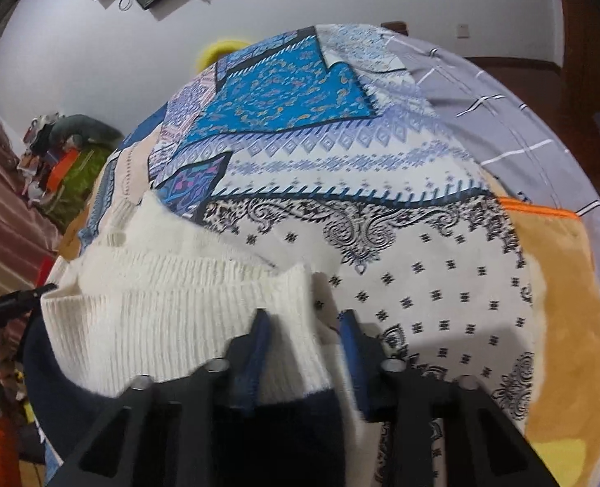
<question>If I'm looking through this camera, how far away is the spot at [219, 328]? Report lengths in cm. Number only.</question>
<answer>11.6</answer>
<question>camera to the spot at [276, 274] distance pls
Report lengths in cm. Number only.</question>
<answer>13.8</answer>
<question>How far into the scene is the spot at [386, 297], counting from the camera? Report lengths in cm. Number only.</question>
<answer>14.6</answer>
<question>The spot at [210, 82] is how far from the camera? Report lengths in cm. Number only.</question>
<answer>44.4</answer>
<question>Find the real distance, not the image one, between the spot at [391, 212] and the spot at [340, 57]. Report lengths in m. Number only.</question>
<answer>0.270</answer>
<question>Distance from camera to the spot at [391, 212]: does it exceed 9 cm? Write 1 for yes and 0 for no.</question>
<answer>1</answer>
